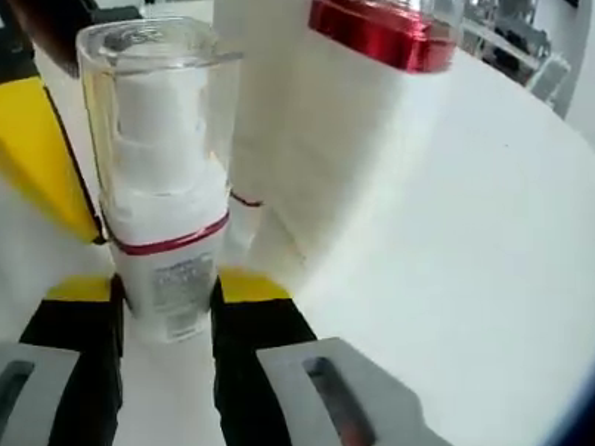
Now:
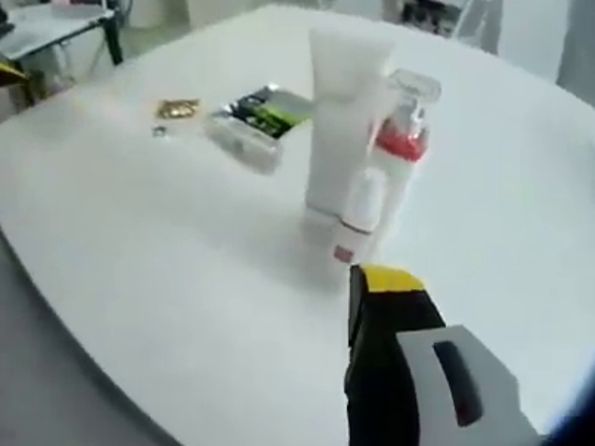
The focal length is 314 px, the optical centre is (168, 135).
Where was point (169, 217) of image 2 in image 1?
hidden
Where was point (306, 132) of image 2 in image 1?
hidden
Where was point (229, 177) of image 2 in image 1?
hidden
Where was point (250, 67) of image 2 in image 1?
hidden
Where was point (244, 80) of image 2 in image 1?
hidden
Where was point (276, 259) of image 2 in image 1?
hidden
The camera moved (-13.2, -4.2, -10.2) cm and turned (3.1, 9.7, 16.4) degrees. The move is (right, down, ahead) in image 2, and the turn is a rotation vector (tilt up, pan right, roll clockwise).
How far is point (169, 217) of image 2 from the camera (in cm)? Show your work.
Match in image 1: hidden, so can't triangulate
Depth by eye ≈ 32.5 cm
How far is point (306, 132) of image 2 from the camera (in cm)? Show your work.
Match in image 1: hidden, so can't triangulate
Depth by eye ≈ 41.1 cm
